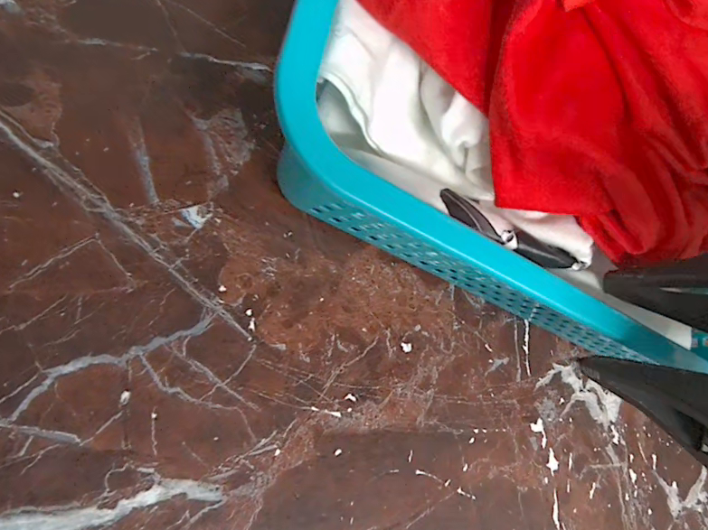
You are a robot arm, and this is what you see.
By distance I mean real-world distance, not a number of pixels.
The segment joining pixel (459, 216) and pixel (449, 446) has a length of 14.1 centimeters.
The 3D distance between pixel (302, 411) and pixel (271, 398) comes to 1.6 centimeters.
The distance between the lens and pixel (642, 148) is 24.7 centimeters.
